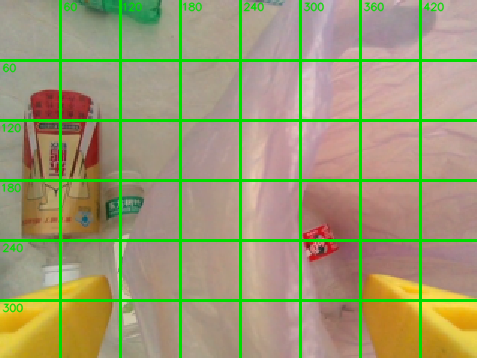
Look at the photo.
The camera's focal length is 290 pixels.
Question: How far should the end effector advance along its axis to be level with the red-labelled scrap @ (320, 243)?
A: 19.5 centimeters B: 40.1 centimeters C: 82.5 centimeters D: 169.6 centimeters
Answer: A

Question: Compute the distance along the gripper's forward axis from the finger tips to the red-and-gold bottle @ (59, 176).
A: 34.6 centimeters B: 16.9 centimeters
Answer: B

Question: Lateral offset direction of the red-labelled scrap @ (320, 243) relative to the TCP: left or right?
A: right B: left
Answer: A

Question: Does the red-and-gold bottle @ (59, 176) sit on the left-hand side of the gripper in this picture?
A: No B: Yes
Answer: B

